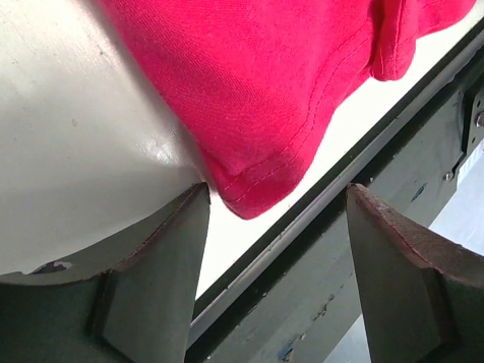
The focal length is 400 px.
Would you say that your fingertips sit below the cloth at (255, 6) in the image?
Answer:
Yes.
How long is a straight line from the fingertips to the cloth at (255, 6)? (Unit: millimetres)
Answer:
Roughly 66 mm.
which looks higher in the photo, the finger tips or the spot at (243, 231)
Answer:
The finger tips.
